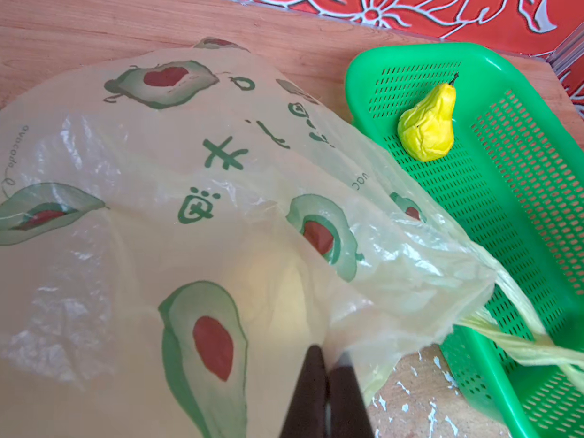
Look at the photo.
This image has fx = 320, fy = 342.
Prompt: Could you tell me how far apart the green perforated basket at [516, 181] and the bright yellow pear at [425, 123] really are in cm?
Response: 15.7

Prompt: camera to the bright yellow pear at [425, 123] distance pls
[cm]
Response: 37.1

Prompt: To grasp the bright yellow pear at [425, 123], what opening width is needed in cm?
Response: 6.0

